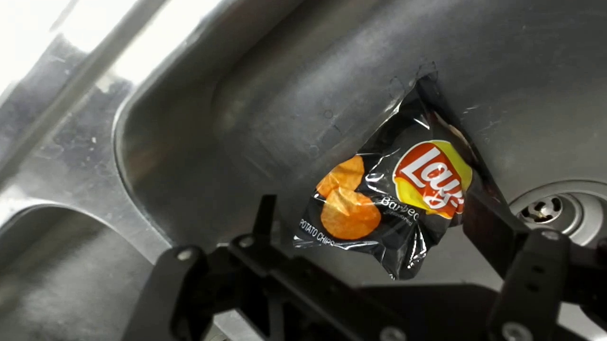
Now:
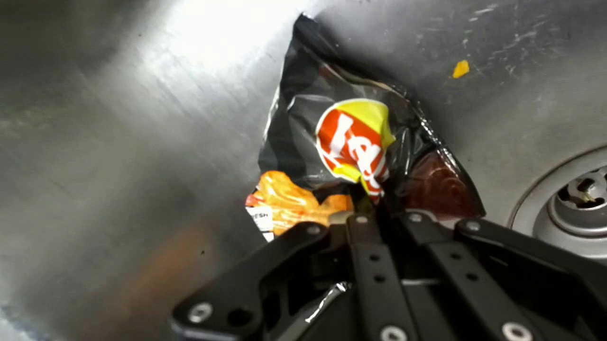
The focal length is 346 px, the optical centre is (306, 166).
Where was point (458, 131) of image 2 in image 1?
hidden
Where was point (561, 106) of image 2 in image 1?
[518, 161]
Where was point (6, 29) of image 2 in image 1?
[194, 122]
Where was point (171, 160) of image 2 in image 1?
[266, 194]
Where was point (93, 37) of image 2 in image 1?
[224, 117]
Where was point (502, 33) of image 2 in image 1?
[482, 120]
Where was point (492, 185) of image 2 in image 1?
hidden
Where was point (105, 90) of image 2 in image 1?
[230, 150]
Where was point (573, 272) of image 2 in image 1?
on the gripper
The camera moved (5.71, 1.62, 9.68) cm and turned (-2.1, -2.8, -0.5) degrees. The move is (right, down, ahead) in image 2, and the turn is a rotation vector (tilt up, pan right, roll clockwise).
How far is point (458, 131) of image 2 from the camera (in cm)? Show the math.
In image 1: hidden, so can't triangulate
Depth by eye ≈ 17.9 cm
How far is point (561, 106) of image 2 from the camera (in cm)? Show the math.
In image 1: (518, 161)
Lens distortion: small
Corrected for the turn = (518, 161) rotated by (2.1, 2.8, 0.5) degrees = (542, 150)
Parallax in y = 150 - 106 = 44 px
Pixels from centre = 150 - 166 = -16 px
Depth = (focal length * move down - pixels from centre * move ahead) / parallax = (346 * 1.62 - (-16) * 9.68) / 44 = (560.52 - (-154.88)) / 44 = 715.4 / 44 = 16.3 cm
